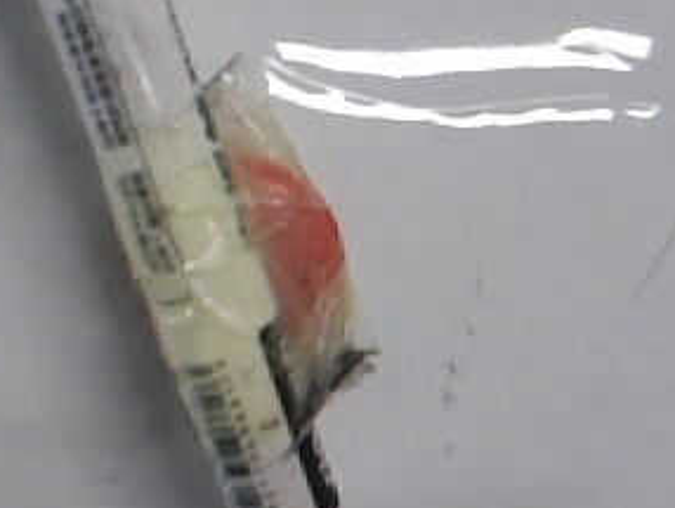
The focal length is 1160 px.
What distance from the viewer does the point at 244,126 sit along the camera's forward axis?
153 millimetres

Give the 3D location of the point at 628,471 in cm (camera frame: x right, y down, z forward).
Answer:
(4.5, 3.4, 18.2)

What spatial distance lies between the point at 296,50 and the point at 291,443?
0.182 feet

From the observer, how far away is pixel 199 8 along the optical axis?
0.534 feet

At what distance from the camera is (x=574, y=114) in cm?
17.3

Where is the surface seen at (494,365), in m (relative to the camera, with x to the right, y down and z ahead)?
(0.024, 0.017, 0.176)

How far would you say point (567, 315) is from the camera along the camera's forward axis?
0.581 feet

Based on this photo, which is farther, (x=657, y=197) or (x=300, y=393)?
(x=657, y=197)

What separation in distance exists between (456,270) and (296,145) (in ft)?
0.100

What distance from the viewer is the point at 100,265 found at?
16.6 centimetres

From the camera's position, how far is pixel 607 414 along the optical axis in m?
0.180

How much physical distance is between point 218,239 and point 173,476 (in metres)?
0.045

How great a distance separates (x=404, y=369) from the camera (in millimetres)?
175

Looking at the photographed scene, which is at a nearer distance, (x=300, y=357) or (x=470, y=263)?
(x=300, y=357)

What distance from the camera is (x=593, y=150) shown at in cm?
17.4

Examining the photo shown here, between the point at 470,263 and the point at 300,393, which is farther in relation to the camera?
the point at 470,263

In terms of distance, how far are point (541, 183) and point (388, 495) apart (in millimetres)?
52

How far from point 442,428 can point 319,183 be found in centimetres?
4.2

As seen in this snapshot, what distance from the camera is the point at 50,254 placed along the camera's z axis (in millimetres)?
165

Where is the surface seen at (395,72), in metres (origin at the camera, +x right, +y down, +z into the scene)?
(0.008, -0.026, 0.168)

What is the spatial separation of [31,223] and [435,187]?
0.192ft
